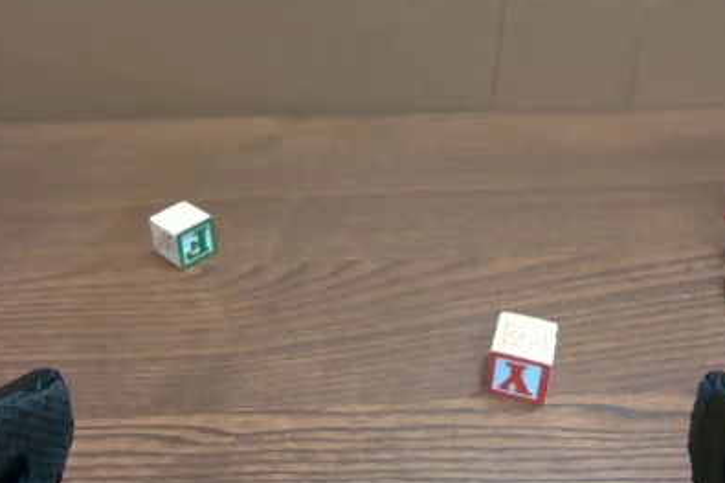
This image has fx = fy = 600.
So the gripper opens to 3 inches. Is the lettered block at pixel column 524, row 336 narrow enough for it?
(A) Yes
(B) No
(A)
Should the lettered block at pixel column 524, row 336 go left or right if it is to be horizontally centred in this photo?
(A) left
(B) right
(A)
